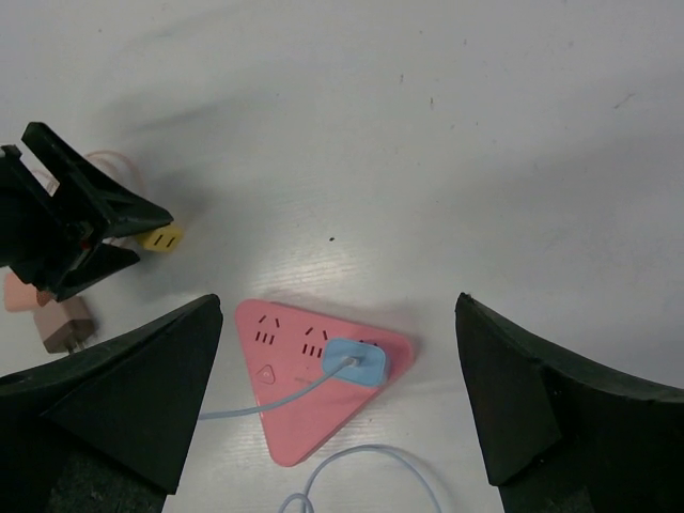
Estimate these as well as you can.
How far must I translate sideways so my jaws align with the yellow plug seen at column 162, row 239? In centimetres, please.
left by 17.0 cm
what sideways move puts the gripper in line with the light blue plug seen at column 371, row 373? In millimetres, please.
right by 19 mm
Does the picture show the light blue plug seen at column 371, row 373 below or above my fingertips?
below
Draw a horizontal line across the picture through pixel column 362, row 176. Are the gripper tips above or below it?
below
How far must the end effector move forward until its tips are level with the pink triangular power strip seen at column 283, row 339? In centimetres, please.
roughly 8.2 cm
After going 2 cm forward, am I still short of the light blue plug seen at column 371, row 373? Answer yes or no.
yes
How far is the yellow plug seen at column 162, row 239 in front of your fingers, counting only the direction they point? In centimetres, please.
roughly 17.6 cm
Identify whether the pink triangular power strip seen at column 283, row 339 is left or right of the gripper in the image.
left
